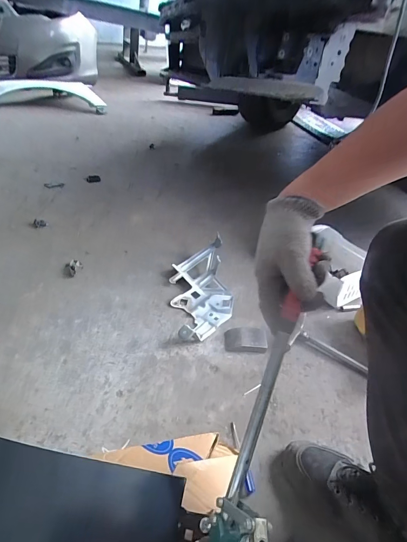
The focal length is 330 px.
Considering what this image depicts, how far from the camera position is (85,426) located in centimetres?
57.3

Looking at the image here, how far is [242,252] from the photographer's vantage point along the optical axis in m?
1.05

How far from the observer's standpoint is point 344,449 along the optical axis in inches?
23.20

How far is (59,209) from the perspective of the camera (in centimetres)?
118.3

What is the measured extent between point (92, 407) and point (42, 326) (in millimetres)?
254

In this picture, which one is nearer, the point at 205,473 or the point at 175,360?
the point at 205,473

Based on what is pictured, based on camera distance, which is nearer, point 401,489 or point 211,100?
point 401,489

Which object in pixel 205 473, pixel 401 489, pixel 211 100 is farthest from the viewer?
pixel 211 100

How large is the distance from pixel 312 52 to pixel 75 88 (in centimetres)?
191.0

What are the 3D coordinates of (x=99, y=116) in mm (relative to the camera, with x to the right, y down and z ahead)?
(-699, -1035, 2256)

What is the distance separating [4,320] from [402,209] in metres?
1.30

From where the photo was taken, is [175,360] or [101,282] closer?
[175,360]

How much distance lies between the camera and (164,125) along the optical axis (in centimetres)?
214.6

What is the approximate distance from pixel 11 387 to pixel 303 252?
1.978 ft

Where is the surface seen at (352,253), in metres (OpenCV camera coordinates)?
(0.460, -0.052, 1.022)

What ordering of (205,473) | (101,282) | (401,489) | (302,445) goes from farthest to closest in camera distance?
(101,282) > (302,445) > (205,473) > (401,489)

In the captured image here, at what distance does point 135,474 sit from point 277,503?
0.777 ft

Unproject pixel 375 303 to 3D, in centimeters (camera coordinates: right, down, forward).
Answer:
(18.7, 3.6, 35.6)

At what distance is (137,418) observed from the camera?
596 mm

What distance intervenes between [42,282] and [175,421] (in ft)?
1.73

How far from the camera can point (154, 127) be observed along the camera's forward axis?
220.5 cm

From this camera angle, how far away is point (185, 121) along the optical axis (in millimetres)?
2151

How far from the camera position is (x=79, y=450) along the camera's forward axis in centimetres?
53.8
